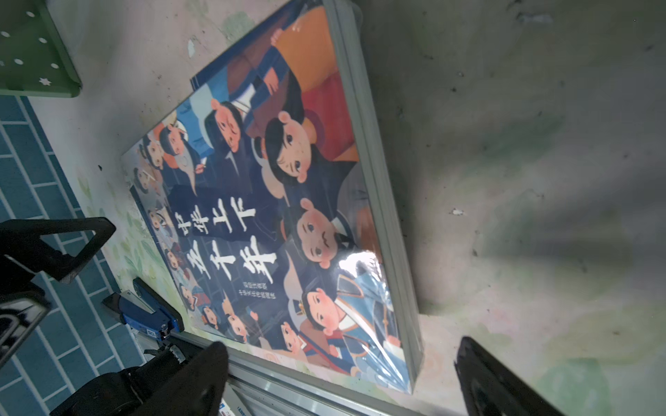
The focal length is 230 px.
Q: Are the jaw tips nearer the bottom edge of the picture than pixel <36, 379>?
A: No.
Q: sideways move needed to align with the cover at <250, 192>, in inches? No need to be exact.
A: The left/right displacement of the cover at <250, 192> relative to the tool tip is 2 in to the left.
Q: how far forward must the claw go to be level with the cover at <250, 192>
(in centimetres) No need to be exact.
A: The cover at <250, 192> lies ahead of the gripper tips, along the gripper axis, by 7 cm.
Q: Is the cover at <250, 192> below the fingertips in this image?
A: No.
